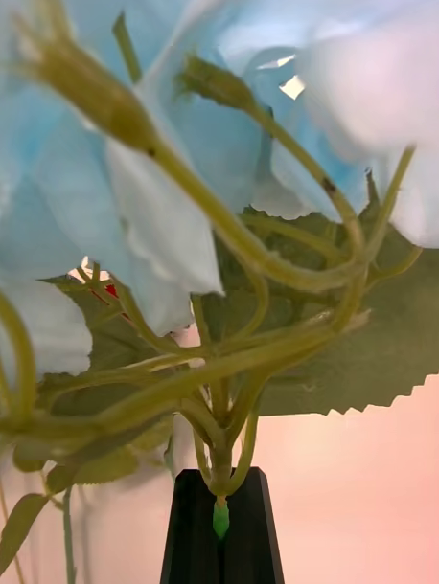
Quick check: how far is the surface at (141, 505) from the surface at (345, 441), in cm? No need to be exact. roughly 17 centimeters
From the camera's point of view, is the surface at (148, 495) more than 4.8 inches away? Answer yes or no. yes
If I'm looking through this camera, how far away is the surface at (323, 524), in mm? roughly 257 millimeters
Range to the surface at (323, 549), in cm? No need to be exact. roughly 25 centimeters
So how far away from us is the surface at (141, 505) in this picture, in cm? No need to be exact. roughly 30 centimeters
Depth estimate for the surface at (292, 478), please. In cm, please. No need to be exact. roughly 27 centimeters
